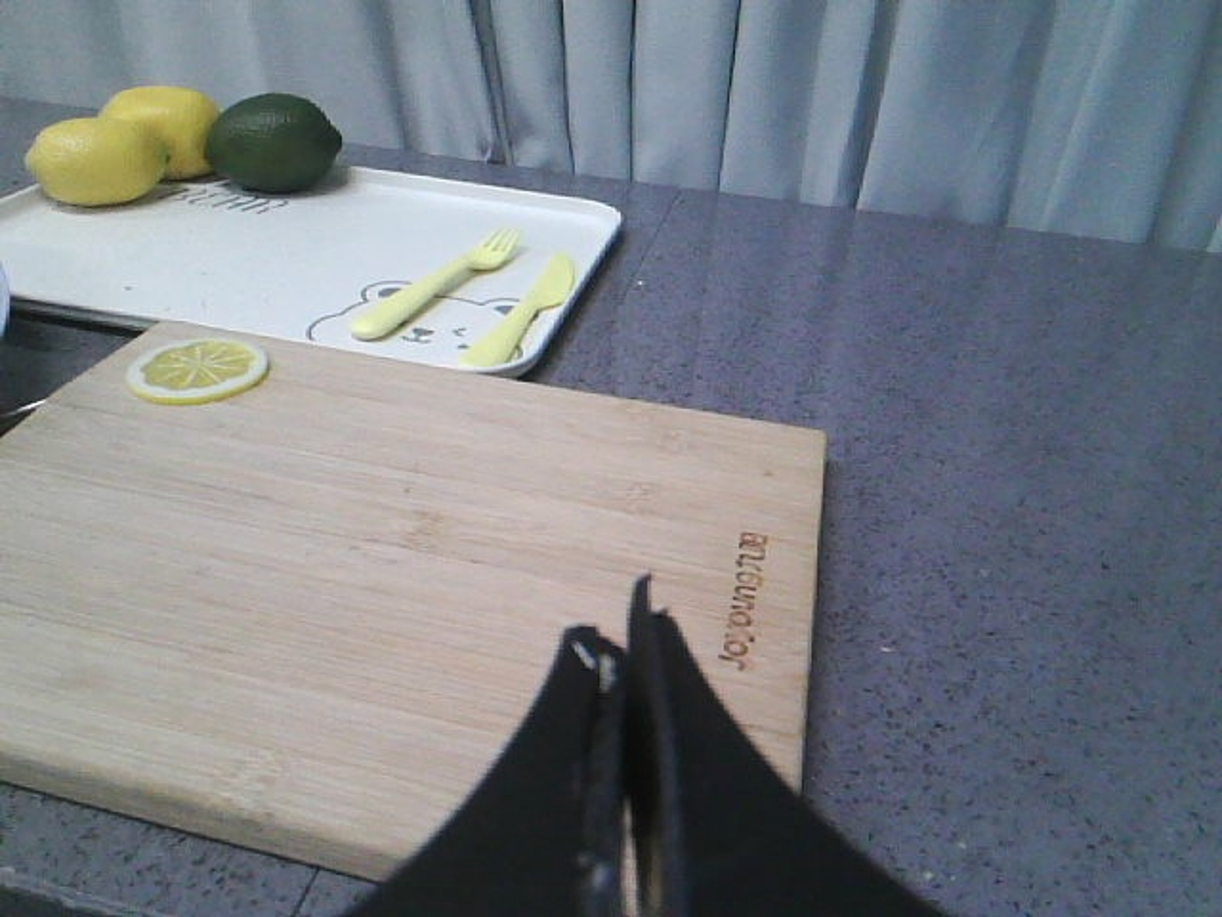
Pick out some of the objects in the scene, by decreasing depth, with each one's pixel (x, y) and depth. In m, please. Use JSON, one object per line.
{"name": "yellow lemon", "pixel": [184, 119], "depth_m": 0.656}
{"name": "yellow lemon", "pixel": [75, 161], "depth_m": 0.600}
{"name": "white tray", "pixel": [220, 255], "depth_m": 0.577}
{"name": "yellow knife", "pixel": [554, 283], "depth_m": 0.564}
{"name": "yellow fork", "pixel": [388, 314], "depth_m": 0.507}
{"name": "lemon slice", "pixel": [210, 369], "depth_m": 0.428}
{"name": "wooden cutting board", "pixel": [302, 614], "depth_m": 0.306}

